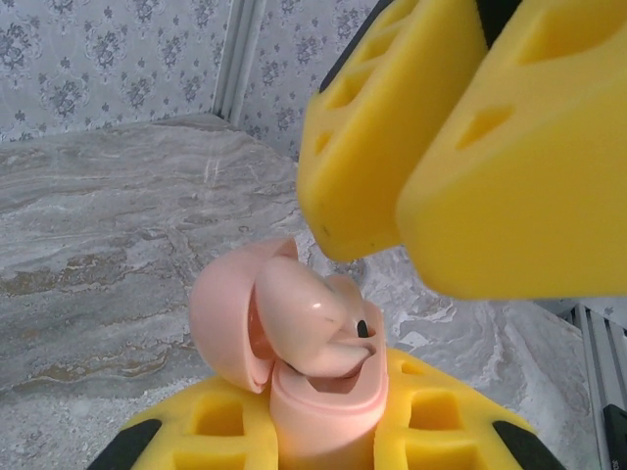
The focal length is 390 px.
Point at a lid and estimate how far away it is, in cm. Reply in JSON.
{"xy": [225, 325], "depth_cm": 6.0}
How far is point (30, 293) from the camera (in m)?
0.305
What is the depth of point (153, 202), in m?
0.451
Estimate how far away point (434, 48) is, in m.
0.072
